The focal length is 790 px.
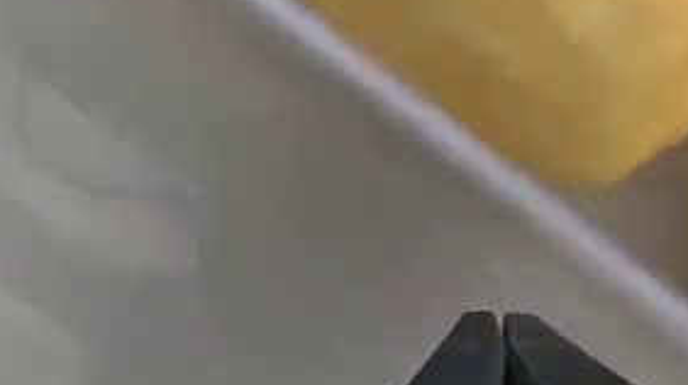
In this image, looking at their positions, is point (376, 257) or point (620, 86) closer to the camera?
point (620, 86)

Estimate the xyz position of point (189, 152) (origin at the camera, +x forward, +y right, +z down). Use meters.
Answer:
(0.162, -0.030, -0.008)

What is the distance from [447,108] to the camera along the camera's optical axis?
125mm

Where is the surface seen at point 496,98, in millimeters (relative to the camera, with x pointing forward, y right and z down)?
(121, 24, -14)

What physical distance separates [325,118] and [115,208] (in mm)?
45

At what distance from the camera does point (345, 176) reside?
16.2cm

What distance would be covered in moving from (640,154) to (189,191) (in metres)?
0.087

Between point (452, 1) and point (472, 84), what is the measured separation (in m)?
0.013

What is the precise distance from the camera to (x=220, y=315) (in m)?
0.162

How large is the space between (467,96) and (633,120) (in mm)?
26

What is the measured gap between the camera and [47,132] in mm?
162

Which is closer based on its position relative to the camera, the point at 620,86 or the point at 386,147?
the point at 620,86

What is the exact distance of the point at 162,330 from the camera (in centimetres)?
16.1

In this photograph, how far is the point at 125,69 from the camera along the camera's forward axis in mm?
161

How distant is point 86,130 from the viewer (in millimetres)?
162

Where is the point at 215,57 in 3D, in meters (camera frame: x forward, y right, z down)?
(0.162, -0.025, -0.027)

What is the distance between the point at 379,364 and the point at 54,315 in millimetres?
64

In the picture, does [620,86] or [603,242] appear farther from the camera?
[603,242]

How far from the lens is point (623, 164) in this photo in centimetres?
12.4

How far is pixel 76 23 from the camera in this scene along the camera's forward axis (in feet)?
0.528

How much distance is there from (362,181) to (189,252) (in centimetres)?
3.7
